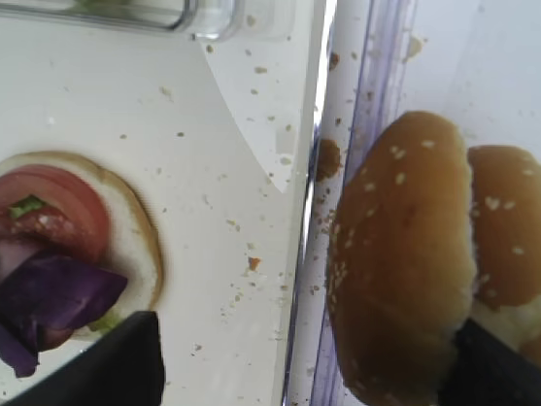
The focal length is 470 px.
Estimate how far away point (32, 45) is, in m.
0.207
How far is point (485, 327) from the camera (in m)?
0.126
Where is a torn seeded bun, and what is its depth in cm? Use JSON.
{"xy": [400, 271], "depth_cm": 11.2}
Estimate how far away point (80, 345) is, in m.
0.258
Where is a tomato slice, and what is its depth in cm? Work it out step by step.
Position in the image: (75, 222)
Endpoints: (42, 238), (58, 168)
Size in the image = sqrt((58 - 42)**2 + (238 - 168)**2) = 72 px
Real size ~ 3.2 cm
Distance = focal length * real size / size in the image = 470 * 3.2 / 72 = 20.9 cm
